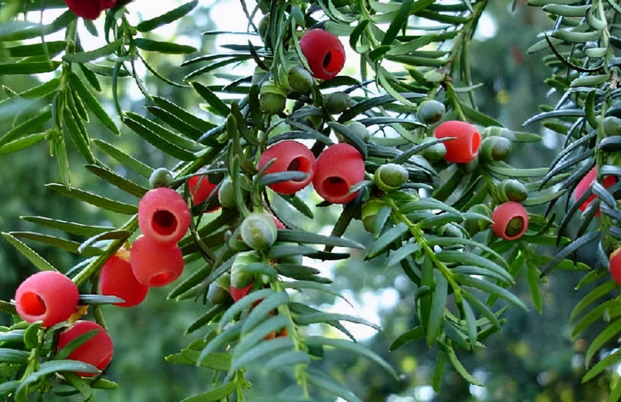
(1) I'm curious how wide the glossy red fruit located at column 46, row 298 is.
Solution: 11 mm
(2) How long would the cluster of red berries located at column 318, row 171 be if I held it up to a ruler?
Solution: 20 mm
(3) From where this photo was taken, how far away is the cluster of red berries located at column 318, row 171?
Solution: 186 mm
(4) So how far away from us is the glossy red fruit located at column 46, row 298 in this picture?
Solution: 181 mm
